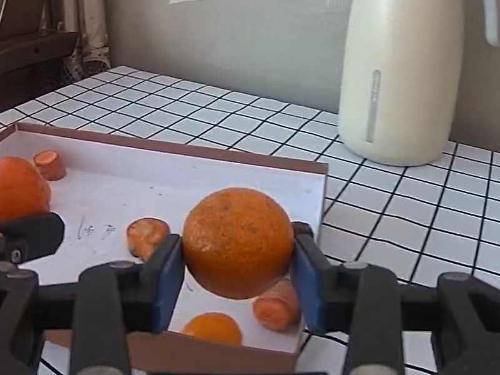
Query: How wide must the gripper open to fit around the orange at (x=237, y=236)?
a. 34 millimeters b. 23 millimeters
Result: a
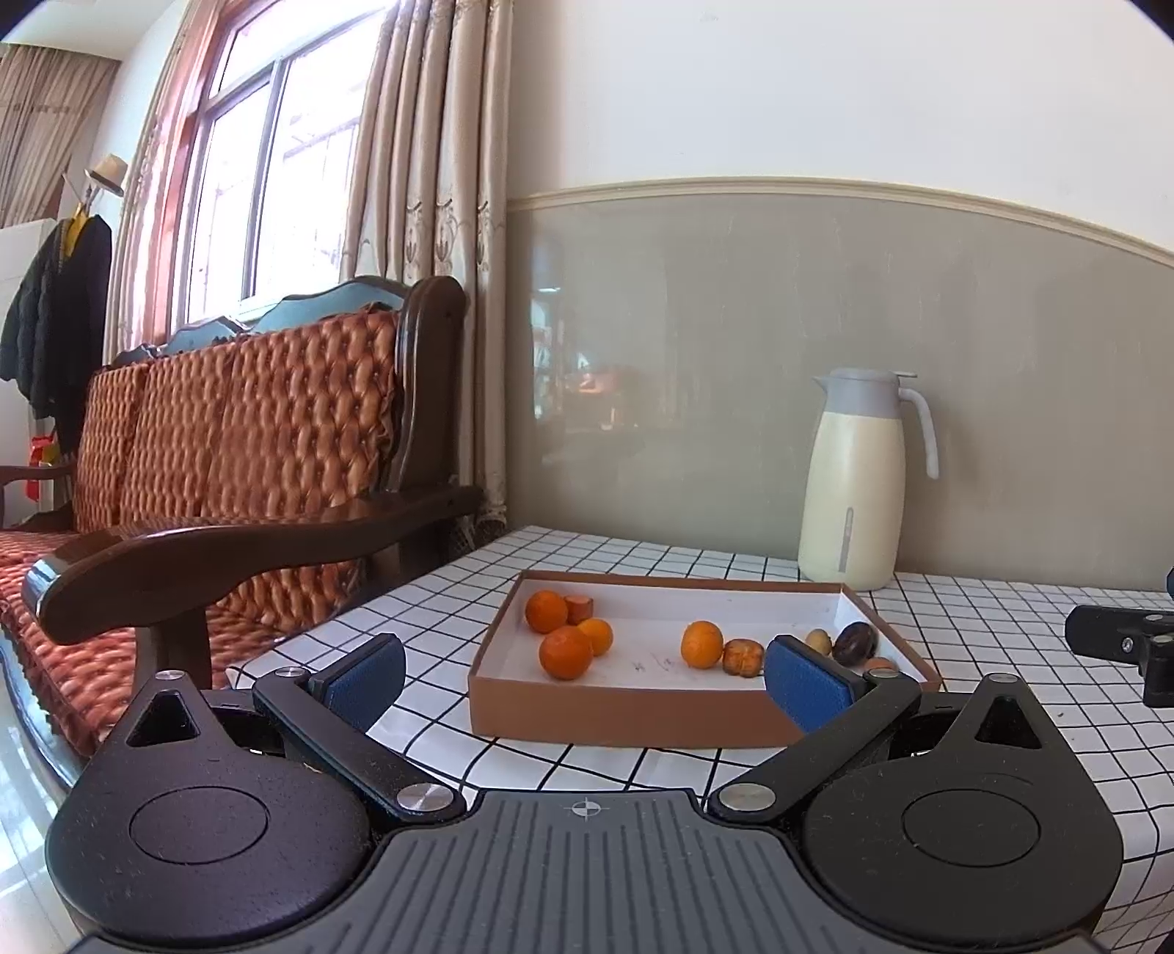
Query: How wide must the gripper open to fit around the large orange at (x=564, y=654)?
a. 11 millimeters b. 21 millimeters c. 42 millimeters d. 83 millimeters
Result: c
